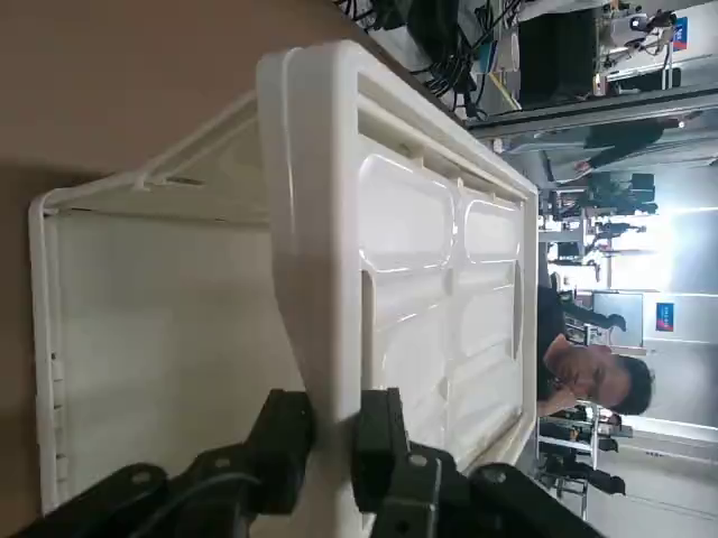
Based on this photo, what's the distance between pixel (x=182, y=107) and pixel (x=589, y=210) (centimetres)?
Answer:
686.4
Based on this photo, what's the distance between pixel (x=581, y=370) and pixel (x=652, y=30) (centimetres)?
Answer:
511.8
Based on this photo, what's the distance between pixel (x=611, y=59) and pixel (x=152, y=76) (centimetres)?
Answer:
600.1
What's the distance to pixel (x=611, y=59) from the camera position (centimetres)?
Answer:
496.1
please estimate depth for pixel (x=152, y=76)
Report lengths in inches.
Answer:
13.2
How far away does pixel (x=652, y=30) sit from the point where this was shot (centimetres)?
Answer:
466.9
